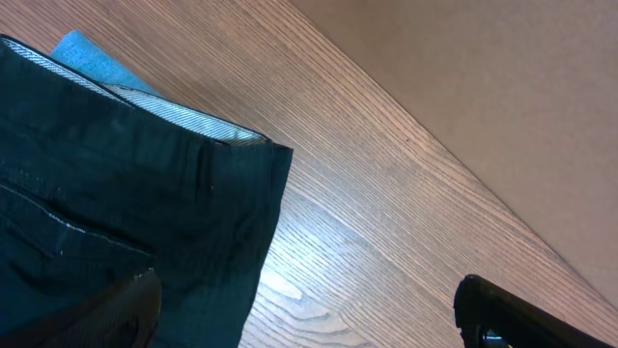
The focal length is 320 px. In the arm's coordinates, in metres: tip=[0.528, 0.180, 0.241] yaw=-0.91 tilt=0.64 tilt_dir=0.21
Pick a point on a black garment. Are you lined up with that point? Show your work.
Black garment: at (133, 193)
Spot straight below the gripper: (244, 239)
Error right in the image ≈ -0.083 m
Error up in the image ≈ 0.034 m
Image right, in the arm's axes = (cos(yaw), sin(yaw)) = (cos(-0.91), sin(-0.91)) = (0.614, -0.790)
Image up, in the arm's axes = (-sin(yaw), cos(yaw)) = (0.790, 0.614)
Move = error right · image right + error up · image up = -0.083 · (0.614, -0.790) + 0.034 · (0.790, 0.614) = (-0.024, 0.086) m
Goal = tip + move = (0.528, 0.180) + (-0.024, 0.086) = (0.504, 0.266) m
Length of the move = √((-0.024)² + 0.086²) = 0.089 m
Lined up (within 0.02 m)? 0.089 ≥ 0.02, so no
